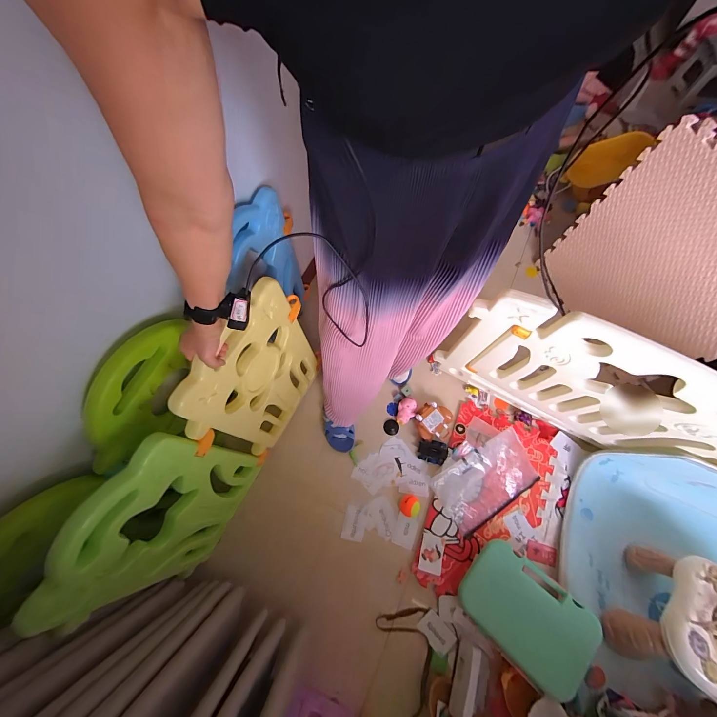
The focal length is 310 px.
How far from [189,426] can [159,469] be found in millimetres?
94

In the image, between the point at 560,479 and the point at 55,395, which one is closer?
the point at 55,395

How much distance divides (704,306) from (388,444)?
1.038 meters

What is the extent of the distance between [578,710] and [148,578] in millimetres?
1114

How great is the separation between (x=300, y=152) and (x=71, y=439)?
34.80 inches

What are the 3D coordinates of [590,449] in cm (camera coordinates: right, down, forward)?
(81.0, 31.7, 108.0)

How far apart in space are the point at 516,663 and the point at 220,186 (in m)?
1.175

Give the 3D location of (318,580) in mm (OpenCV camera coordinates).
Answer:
(-124, 682, 952)

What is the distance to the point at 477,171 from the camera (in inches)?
13.78

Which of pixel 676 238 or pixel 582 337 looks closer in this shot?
pixel 582 337

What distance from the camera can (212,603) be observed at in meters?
0.778

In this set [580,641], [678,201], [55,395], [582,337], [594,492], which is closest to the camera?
[55,395]

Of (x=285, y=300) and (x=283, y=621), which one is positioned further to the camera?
(x=283, y=621)

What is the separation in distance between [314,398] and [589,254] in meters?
1.159

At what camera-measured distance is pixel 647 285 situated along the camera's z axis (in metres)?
1.034

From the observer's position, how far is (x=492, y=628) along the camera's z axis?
2.700ft

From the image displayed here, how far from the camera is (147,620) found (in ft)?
2.215

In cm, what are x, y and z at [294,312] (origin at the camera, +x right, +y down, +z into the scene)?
(-16.7, -11.9, 80.8)

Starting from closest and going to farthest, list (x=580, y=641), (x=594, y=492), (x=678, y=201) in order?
(x=580, y=641) → (x=678, y=201) → (x=594, y=492)

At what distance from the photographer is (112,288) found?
1.844 ft

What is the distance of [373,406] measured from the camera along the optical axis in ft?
3.794

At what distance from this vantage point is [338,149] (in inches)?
14.68

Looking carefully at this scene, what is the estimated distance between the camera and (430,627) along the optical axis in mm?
920
